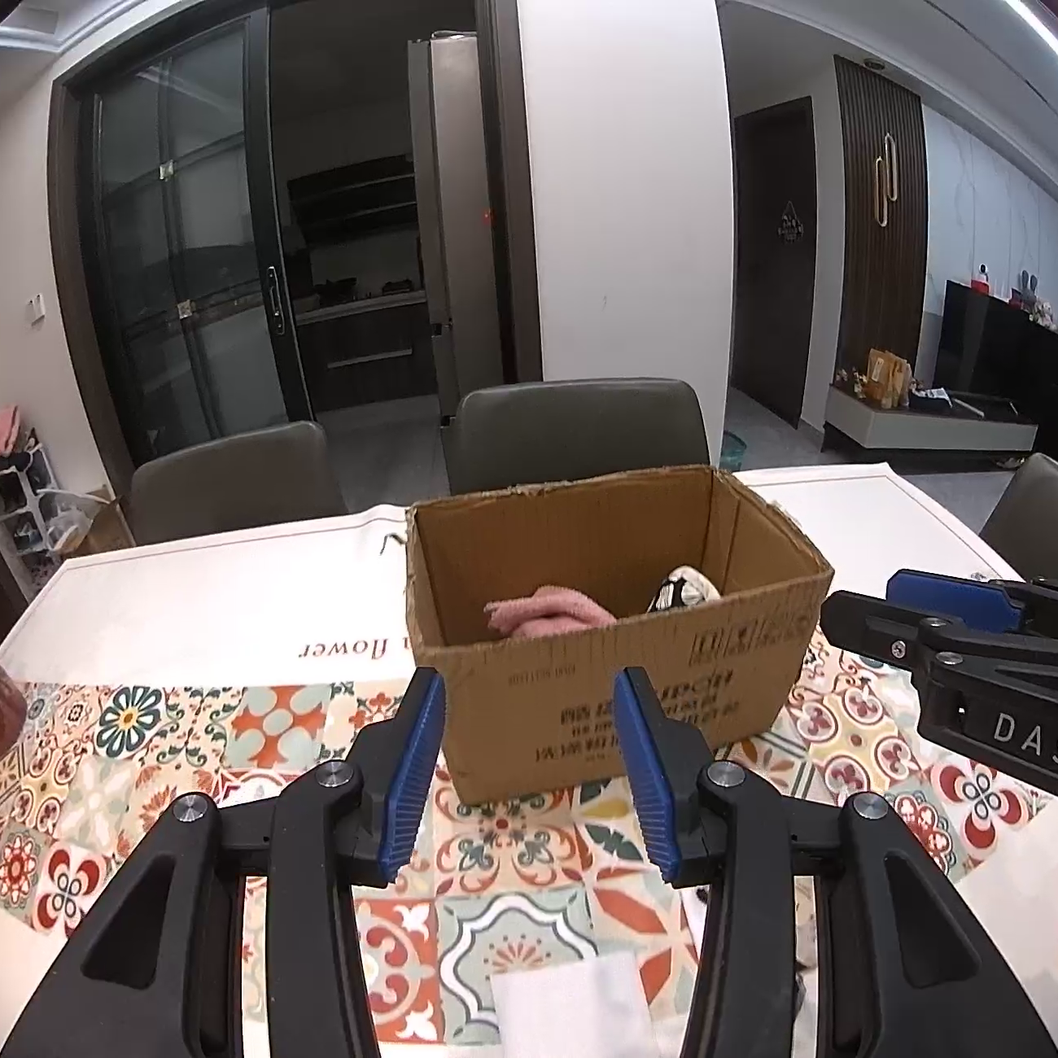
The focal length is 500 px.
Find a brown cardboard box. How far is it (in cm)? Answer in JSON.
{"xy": [527, 725], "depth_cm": 25.5}
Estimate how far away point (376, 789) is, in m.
0.077
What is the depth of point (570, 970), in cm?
20.7
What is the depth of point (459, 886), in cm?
25.5
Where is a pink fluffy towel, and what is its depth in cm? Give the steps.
Pixel: (555, 611)
Opposite edges: (489, 619), (596, 603)
Span in pixels = sqrt((596 - 489)^2 + (619 - 603)^2) = 108 px
True span ≈ 7.5 cm
Distance from the camera = focal length * true span / span in pixels = 500 * 7.5 / 108 = 34.7 cm
